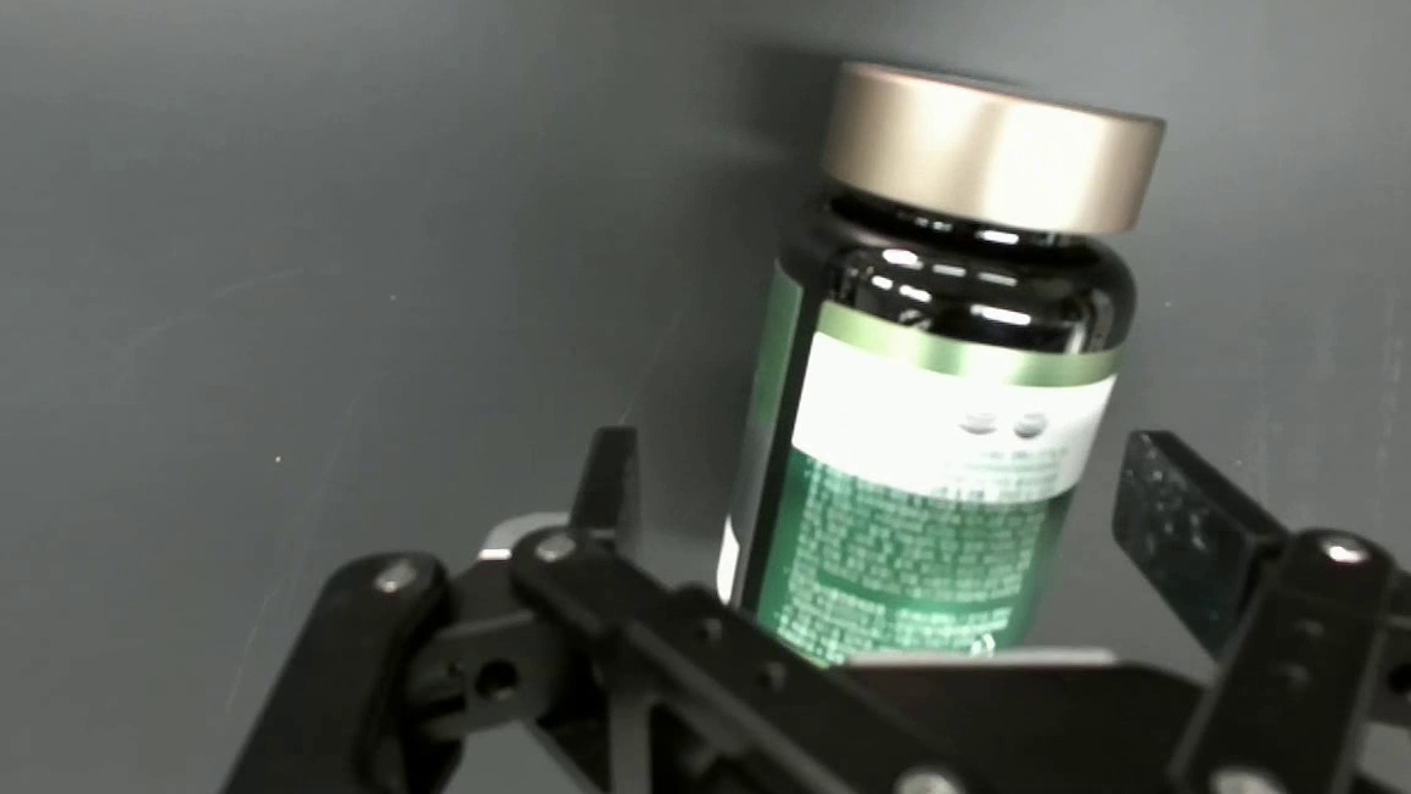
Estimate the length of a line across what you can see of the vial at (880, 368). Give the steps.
Physical size ≈ 6.1 cm
Edge pixels: (760, 343), (1101, 414)
Size in pixels = √((1101 − 760)² + (414 − 343)²) = 348 px
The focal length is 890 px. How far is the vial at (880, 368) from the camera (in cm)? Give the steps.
Depth = focal length × physical size / size in pixels = 890 × 6.1 / 348 = 15.6 cm
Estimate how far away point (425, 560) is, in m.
0.111
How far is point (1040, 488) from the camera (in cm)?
15.4
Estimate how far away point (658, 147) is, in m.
0.191
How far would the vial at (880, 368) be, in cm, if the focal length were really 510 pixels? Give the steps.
Depth = focal length × physical size / size in pixels = 510 × 6.1 / 348 = 8.9 cm
